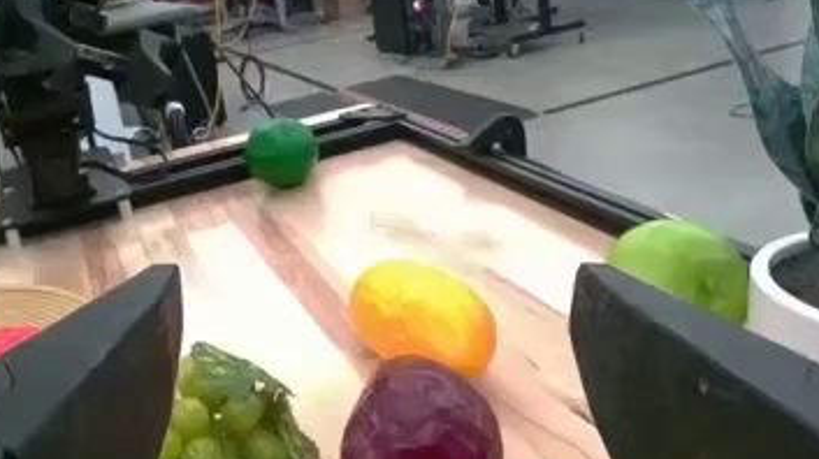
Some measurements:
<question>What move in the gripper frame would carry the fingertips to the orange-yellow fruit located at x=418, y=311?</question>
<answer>Right by 0.046 metres, down by 0.153 metres, forward by 0.249 metres.</answer>
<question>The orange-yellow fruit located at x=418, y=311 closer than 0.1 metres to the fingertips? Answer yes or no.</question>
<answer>No.</answer>
